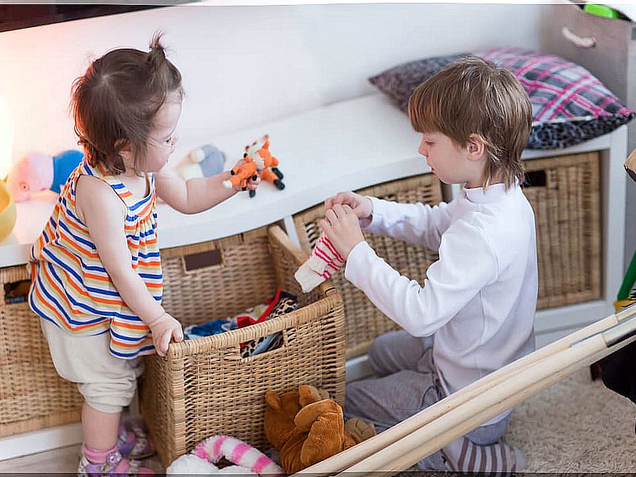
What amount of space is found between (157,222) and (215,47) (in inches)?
19.6

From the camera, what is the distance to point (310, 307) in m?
1.35

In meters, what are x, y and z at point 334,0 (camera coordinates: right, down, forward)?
(0.04, -0.56, 1.85)

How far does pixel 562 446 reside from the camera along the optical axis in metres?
1.51

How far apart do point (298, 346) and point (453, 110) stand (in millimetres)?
479

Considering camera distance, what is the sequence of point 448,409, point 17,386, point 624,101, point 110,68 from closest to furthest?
point 448,409 → point 110,68 → point 17,386 → point 624,101

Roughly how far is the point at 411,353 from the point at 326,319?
282mm

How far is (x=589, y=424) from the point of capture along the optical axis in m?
1.56

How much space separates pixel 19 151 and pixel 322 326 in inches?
29.7

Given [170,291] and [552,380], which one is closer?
[552,380]

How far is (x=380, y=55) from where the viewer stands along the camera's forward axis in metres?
1.96

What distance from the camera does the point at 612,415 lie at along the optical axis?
1580 mm

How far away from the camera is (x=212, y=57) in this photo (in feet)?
5.87

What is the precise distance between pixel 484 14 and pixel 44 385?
1363mm

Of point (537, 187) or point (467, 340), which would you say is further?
point (537, 187)

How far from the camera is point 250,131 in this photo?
182 cm

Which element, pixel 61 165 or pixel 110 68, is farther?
pixel 61 165

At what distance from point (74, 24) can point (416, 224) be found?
0.81 meters

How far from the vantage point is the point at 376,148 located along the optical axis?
1684 mm

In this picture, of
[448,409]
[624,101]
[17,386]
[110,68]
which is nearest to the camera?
[448,409]

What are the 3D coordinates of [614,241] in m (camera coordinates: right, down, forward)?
(0.67, 0.01, 1.79)

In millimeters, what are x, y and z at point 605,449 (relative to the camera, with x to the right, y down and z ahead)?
(538, 395, 1491)

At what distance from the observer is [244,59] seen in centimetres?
182
